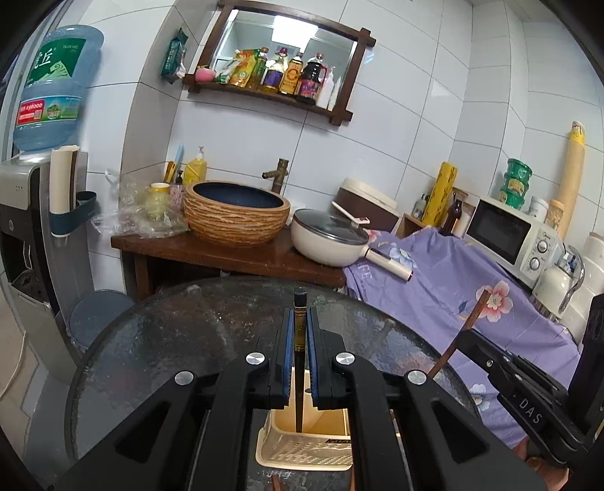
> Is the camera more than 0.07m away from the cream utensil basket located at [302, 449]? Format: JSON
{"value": true}
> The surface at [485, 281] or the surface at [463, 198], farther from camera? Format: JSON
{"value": "surface at [463, 198]"}
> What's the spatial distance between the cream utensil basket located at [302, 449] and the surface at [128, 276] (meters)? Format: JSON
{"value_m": 0.850}
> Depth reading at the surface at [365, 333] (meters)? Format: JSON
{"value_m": 0.524}
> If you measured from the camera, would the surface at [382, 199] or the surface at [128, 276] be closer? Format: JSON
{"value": "surface at [128, 276]"}
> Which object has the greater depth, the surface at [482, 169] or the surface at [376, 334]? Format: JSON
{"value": "surface at [482, 169]"}
